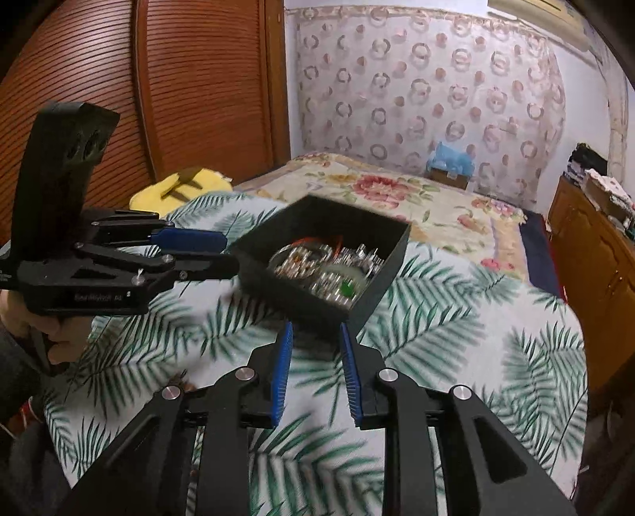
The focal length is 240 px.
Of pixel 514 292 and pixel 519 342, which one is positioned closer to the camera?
pixel 519 342

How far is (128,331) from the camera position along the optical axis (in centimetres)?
20.3

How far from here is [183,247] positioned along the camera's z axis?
166 millimetres

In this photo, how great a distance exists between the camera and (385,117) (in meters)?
1.66

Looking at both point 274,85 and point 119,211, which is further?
point 274,85

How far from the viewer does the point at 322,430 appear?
141 mm

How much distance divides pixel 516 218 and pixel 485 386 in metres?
1.20

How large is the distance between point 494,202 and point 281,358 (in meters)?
1.38

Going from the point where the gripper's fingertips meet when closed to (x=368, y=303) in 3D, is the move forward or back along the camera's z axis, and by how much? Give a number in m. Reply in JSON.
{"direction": "forward", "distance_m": 0.056}

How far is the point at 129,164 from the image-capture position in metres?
0.65

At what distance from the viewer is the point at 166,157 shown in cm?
75.0

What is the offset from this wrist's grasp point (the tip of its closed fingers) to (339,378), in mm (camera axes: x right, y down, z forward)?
(16, 48, 43)

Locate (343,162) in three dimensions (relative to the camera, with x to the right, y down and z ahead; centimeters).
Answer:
(15.4, -60.8, 132.0)

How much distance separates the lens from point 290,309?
0.20m

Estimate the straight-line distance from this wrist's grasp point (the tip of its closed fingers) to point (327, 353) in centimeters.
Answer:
6.9

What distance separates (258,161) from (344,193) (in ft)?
1.76

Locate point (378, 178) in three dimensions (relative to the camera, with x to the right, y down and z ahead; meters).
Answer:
(0.321, -0.461, 1.184)

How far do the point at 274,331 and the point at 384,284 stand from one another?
0.11m

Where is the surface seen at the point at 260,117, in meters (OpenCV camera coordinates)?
(-0.298, -0.809, 1.114)

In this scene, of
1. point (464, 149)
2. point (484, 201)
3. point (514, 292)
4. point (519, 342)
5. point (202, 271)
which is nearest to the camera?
point (202, 271)

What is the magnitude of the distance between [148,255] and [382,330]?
334 mm

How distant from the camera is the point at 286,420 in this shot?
148mm

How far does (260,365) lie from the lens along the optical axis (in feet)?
0.28

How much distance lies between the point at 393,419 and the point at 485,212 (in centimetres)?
121.7

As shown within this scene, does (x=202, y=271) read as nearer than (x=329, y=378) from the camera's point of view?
Yes

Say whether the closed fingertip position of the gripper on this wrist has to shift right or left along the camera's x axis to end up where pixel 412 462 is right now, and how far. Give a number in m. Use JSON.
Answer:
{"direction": "right", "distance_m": 0.023}

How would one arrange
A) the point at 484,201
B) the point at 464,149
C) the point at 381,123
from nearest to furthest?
the point at 484,201 → the point at 464,149 → the point at 381,123
